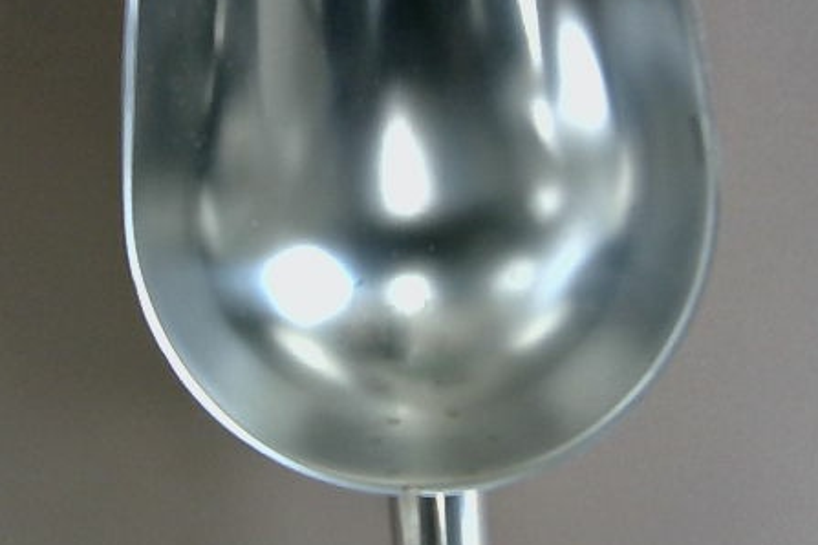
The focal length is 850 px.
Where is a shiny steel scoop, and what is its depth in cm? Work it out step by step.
Position in the image: (419, 187)
Opposite edges: (125, 160), (710, 160)
Apparent size = 710 − 125 = 585 px
Physical size ≈ 9.5 cm
Depth = focal length × physical size ÷ apparent size = 850 × 9.5 ÷ 585 = 13.8 cm
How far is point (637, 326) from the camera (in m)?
0.136
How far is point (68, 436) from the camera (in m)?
0.192
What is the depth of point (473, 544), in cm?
16.9
